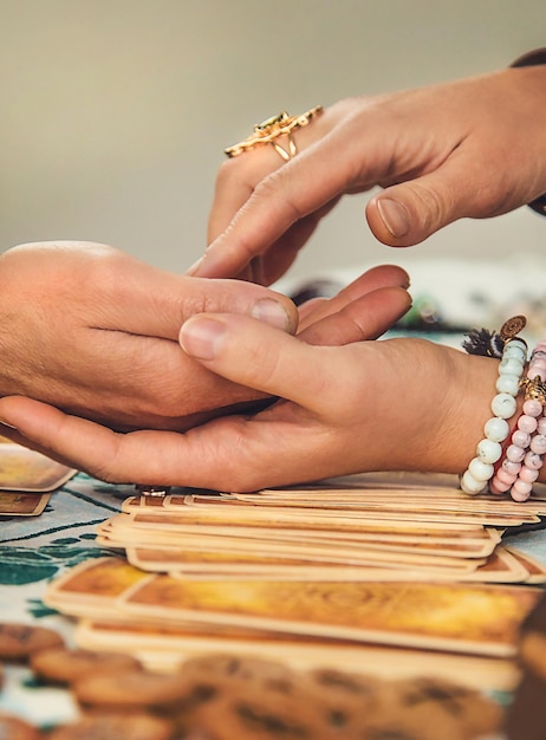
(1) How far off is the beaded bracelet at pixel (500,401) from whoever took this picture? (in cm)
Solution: 47.4
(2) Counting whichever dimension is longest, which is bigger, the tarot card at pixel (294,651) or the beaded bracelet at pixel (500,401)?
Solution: tarot card
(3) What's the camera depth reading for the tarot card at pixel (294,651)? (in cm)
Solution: 31.8
